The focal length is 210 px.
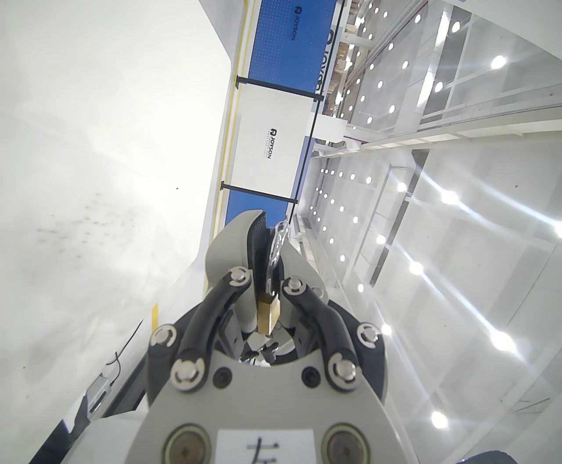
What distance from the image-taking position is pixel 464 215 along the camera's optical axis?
6.385m

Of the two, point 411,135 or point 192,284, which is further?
point 411,135

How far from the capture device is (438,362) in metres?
6.390

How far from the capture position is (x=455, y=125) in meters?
6.048

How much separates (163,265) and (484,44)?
987.5cm

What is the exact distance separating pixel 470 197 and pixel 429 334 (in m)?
4.662

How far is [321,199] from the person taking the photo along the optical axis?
12263 millimetres

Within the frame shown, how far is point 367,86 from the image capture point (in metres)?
10.491

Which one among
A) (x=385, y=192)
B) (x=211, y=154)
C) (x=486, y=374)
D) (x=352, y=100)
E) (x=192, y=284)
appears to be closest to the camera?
(x=211, y=154)

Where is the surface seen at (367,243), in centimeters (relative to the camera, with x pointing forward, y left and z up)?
(975.7, -439.4, -47.4)

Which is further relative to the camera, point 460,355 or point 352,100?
point 352,100

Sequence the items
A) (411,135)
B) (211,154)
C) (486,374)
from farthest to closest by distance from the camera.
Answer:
(411,135) > (486,374) > (211,154)

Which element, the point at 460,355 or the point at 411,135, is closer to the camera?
the point at 460,355

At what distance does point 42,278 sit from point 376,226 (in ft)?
34.813

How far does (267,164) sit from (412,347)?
8.229m

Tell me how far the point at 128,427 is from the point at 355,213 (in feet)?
36.586

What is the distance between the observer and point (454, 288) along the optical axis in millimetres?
6445

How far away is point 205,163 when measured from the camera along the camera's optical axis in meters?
0.564

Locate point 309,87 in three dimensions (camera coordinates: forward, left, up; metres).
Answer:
(2.747, -0.488, 1.948)

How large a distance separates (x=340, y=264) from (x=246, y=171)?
29.146 feet

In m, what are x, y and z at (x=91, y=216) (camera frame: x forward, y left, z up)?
(0.233, 0.210, 0.019)

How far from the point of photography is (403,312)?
25.619 ft

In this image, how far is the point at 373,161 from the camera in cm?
1006.8
